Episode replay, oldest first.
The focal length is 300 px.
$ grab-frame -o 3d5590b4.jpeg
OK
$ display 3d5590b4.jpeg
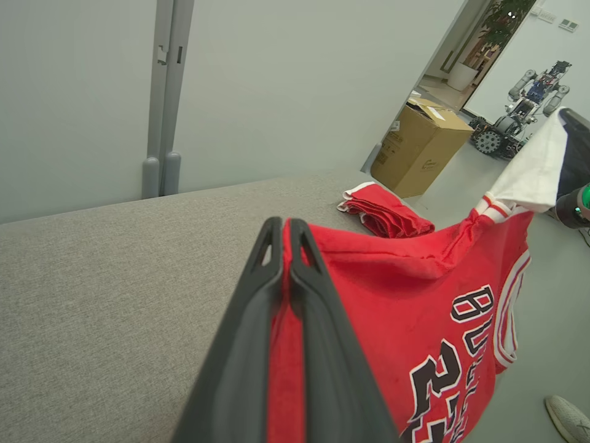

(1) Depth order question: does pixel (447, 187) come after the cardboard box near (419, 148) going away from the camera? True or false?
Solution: True
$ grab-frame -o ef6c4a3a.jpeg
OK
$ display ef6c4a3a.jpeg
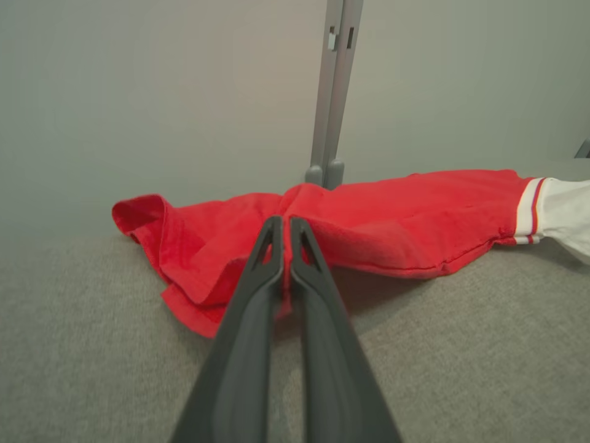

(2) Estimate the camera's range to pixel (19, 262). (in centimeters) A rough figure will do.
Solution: Roughly 22 centimeters.
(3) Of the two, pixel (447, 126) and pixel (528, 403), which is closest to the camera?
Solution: Looks like pixel (528, 403).
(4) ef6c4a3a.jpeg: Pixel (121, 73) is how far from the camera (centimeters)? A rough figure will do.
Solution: Maybe 41 centimeters.
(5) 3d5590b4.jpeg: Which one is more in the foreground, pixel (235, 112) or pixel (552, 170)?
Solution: Should be pixel (552, 170).
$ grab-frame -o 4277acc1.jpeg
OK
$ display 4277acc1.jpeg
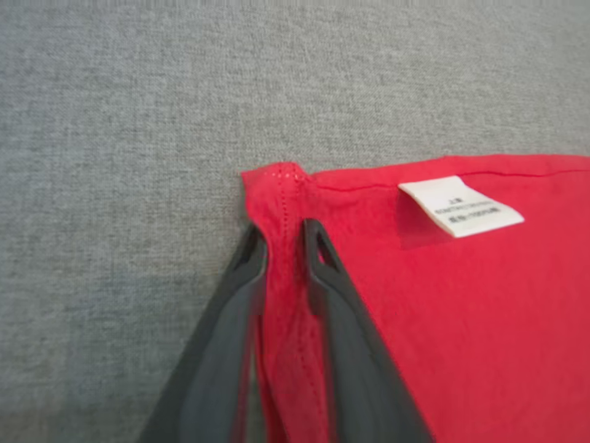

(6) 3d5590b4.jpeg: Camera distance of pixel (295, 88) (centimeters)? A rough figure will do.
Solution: 82 centimeters.
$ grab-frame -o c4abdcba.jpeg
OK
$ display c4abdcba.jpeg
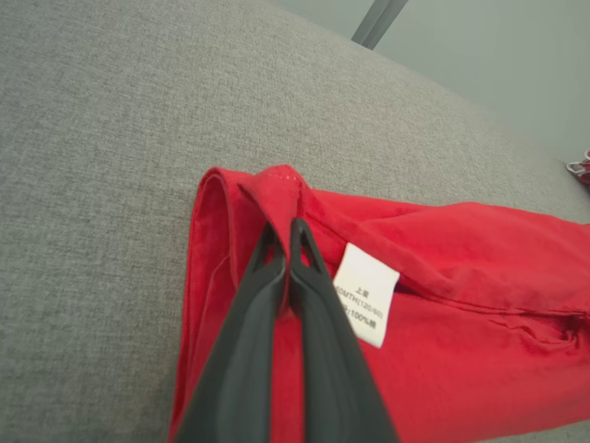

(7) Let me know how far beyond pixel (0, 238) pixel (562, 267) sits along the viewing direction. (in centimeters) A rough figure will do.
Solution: By about 11 centimeters.
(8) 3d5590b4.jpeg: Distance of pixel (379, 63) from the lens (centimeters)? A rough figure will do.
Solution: About 94 centimeters.
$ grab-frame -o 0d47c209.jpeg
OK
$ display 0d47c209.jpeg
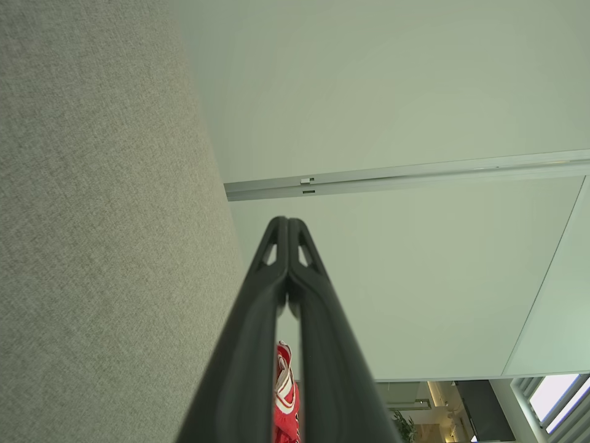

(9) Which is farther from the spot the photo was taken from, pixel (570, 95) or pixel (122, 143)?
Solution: Looks like pixel (570, 95).
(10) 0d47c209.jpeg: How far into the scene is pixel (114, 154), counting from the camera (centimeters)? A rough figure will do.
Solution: Maybe 20 centimeters.
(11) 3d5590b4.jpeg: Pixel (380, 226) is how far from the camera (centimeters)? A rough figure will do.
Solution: Roughly 54 centimeters.
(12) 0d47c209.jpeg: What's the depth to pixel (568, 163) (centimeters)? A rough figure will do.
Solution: The depth is 78 centimeters.
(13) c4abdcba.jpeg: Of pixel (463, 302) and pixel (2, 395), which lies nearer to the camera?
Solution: The closer one is pixel (2, 395).
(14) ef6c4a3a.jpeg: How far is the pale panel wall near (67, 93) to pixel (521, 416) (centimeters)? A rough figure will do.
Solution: They're about 57 centimeters apart.
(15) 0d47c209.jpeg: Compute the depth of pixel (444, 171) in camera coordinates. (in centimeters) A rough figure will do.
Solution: 80 centimeters, roughly.
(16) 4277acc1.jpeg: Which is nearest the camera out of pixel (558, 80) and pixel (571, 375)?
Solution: The closer one is pixel (571, 375).
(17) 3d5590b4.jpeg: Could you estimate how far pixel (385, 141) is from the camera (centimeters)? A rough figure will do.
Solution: Roughly 126 centimeters.
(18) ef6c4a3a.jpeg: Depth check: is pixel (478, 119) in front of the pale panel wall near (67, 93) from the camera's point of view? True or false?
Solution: False
